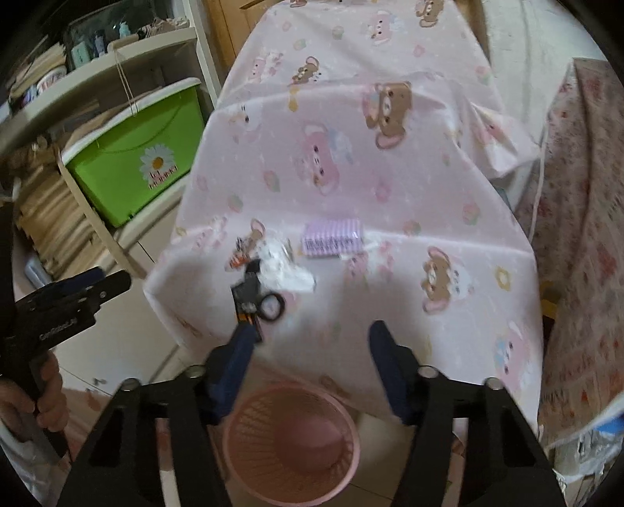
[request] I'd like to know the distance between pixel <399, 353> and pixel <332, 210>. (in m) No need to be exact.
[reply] About 0.25 meters
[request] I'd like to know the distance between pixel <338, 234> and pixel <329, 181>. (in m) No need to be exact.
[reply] About 0.07 meters
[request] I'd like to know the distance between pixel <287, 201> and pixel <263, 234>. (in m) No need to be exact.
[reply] About 0.07 meters
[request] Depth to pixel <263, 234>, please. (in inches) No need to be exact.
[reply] About 14 inches
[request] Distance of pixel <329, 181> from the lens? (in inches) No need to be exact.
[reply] About 11 inches
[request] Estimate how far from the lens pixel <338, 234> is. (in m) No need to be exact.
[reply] About 0.28 meters
